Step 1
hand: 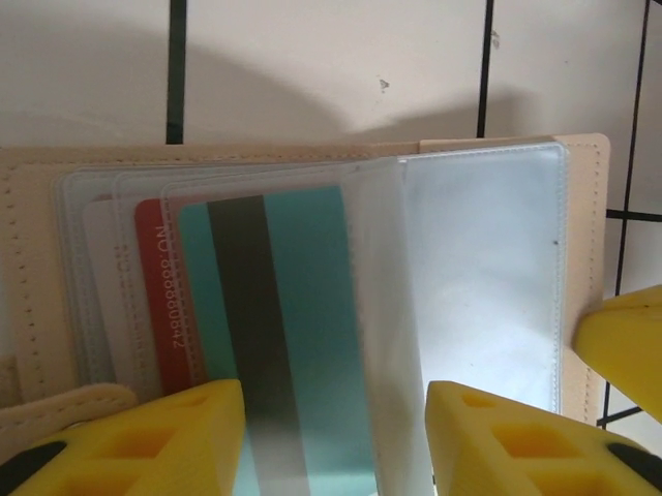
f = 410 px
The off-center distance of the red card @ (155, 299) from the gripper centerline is 0.038 metres to the left.
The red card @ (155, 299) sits 0.086 metres from the camera.
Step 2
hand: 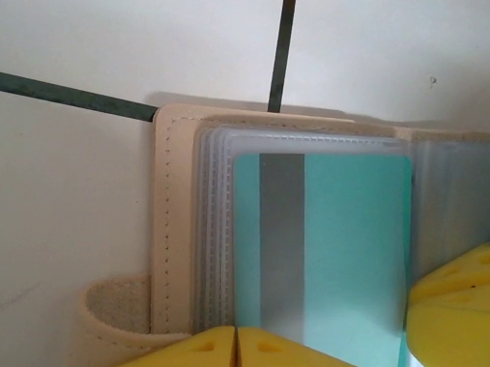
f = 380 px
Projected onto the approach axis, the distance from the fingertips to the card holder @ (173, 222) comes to 0.014 metres.
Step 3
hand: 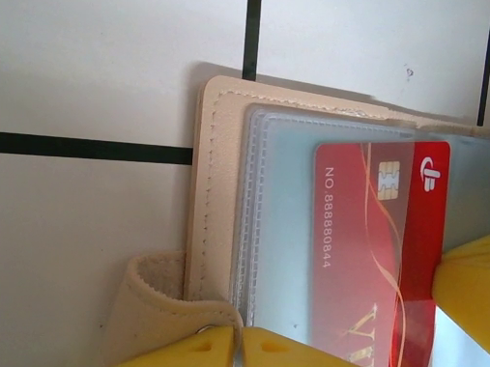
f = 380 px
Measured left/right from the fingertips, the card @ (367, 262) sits 0.037 metres to the right.
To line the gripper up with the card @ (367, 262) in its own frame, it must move 0.010 metres up.
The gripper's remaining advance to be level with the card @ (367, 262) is 0.021 metres.
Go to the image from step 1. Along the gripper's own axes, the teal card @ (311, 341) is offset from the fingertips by 0.006 metres to the left, 0.013 metres up and 0.004 metres forward.
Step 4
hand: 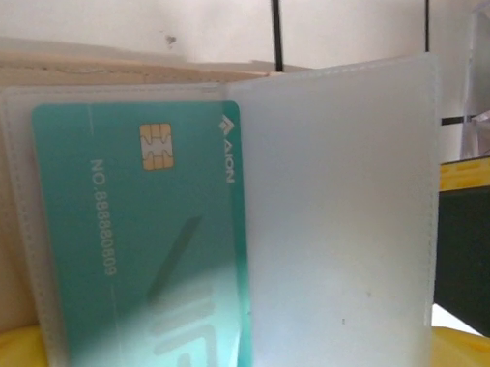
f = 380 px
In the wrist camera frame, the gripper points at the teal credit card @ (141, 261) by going up.
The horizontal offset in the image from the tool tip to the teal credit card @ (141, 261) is 0.024 metres to the left.
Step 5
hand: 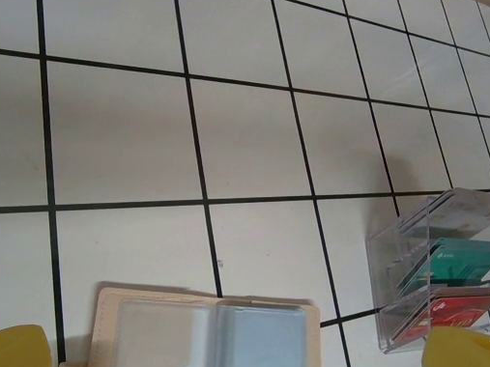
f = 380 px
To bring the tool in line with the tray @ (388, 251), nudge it right.
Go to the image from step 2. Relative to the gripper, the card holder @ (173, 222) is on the left.
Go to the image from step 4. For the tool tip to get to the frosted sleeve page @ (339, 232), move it 0.025 metres to the right, 0.025 metres up and 0.013 metres forward.
